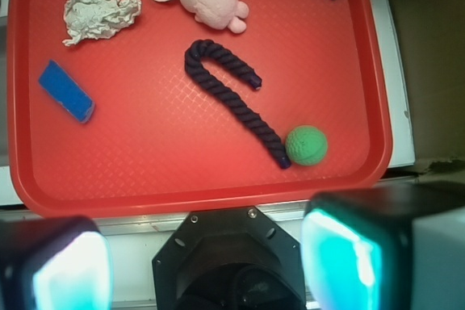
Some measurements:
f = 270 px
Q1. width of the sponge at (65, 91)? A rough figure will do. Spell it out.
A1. Three centimetres

